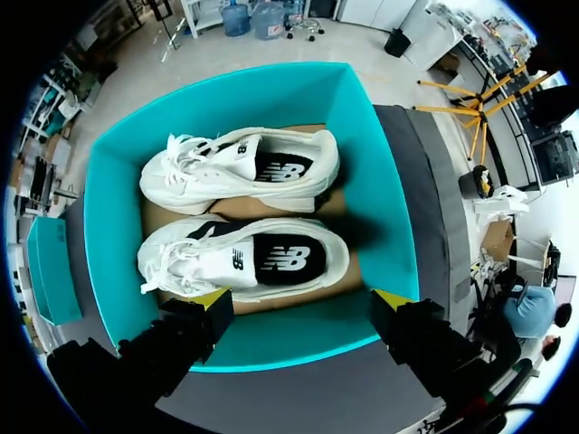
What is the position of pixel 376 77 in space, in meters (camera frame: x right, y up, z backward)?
(0.652, 1.269, -1.202)

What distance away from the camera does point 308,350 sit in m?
0.14

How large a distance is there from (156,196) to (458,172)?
1.91 meters

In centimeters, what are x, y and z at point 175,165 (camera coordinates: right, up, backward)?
(-14.8, 6.7, -17.8)

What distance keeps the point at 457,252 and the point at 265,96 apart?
0.47 m

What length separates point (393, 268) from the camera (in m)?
0.19

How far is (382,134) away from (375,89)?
1532mm

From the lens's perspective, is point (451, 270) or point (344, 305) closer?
point (344, 305)

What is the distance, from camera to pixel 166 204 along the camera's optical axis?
0.22m

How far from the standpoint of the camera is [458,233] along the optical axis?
318 millimetres

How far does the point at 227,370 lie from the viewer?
0.13 metres

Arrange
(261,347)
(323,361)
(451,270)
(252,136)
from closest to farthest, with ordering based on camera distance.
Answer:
(261,347) < (252,136) < (323,361) < (451,270)

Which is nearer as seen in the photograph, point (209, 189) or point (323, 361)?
point (209, 189)

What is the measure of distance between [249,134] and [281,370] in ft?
1.20

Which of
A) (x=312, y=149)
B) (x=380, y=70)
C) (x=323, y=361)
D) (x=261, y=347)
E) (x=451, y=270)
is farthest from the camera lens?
(x=380, y=70)

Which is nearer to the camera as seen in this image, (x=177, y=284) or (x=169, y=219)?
(x=177, y=284)

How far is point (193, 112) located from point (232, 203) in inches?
5.77

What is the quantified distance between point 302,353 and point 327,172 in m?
0.17

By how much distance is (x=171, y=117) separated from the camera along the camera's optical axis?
0.563 ft

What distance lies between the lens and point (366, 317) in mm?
181

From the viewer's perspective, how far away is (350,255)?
11.10 inches

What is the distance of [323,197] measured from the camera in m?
0.28

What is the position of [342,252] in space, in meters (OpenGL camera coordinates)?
(0.038, -0.028, -0.175)
